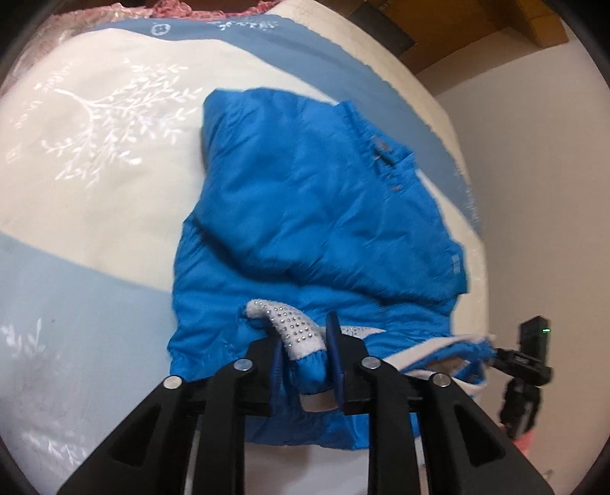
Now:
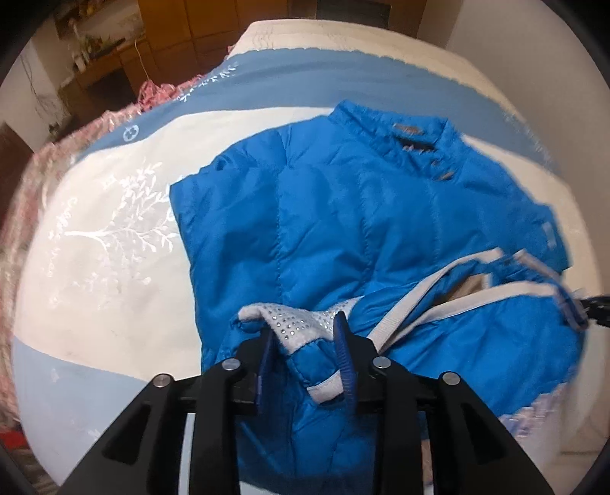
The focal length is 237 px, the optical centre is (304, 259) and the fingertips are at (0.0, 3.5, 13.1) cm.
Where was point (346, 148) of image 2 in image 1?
[339, 135]
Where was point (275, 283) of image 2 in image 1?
[280, 197]
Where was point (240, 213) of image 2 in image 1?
[275, 134]
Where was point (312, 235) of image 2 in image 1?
[311, 181]
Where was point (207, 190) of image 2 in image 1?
[256, 107]
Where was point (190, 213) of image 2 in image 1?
[234, 117]
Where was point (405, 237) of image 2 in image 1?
[361, 212]
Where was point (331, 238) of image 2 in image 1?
[320, 191]
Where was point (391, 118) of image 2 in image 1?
[373, 130]
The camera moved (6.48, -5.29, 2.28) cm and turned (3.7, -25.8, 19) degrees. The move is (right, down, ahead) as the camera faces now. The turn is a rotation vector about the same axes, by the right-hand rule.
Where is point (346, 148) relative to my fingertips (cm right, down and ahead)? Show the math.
Same point in image 1: (339, 135)
Lens distortion: large, but it has little effect on this depth
Corrected for the turn = (339, 135) rotated by (-3.7, 25.8, -19) degrees = (410, 114)
Disparity in x = 410 - 346 = 64 px
Pixels from centre = 410 - 304 = 106 px
Depth = (focal length · move right - pixels from centre · move ahead) / disparity = (237 · 6.48 - 106 · 2.28) / 64 = (1535.76 - 241.68) / 64 = 1294.08 / 64 = 20.2 cm
Right of the camera ≈ 3.9 cm
Down from the camera ≈ -10.4 cm
Offset = (right, down, depth) - fingertips = (3.9, -10.4, 20.2) - (0.0, 3.5, 13.1) = (3.9, -13.9, 7.1) cm
Would the fingertips close on that exact spot? no
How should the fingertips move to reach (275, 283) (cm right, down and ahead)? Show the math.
Same point in image 1: (280, 197)
Lens distortion: small
Corrected for the turn = (280, 197) rotated by (-3.7, 25.8, -19) degrees = (370, 204)
Disparity in x = 370 - 275 = 95 px
Pixels from centre = 370 - 304 = 66 px
Depth = (focal length · move right - pixels from centre · move ahead) / disparity = (237 · 6.48 - 66 · 2.28) / 95 = (1535.76 - 150.48) / 95 = 1385.28 / 95 = 14.6 cm
Right of the camera = (x - centre x) · depth / focal length = (275 - 304) · 14.6 / 237 = -1.8 cm
Down from the camera = (y - centre y) · depth / focal length = (283 - 259) · 14.6 / 237 = 1.5 cm
Offset = (right, down, depth) - fingertips = (-1.8, 1.5, 14.6) - (0.0, 3.5, 13.1) = (-1.8, -2.0, 1.5) cm
Would the fingertips close on that exact spot? no
